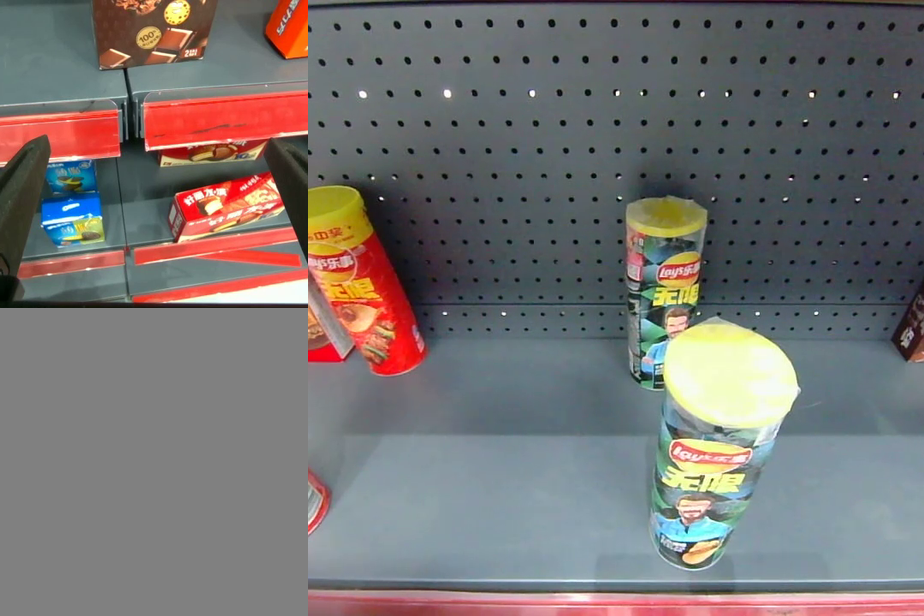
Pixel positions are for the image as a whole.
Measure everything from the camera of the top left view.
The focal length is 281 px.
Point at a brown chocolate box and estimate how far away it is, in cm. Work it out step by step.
Pixel: (150, 30)
Edge pixels: (95, 34), (208, 34)
Apparent size = 208 - 95 = 113 px
Actual size ≈ 8.5 cm
Depth = focal length * actual size / apparent size = 281 * 8.5 / 113 = 21.1 cm
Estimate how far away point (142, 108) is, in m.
0.202
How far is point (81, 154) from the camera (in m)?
0.217
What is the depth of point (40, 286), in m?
0.521
